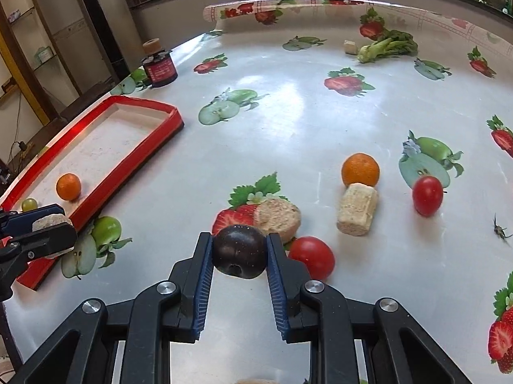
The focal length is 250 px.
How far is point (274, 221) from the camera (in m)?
0.179
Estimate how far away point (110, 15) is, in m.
1.445
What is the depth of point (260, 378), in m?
0.127
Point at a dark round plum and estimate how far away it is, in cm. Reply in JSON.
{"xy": [240, 252], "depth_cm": 10.9}
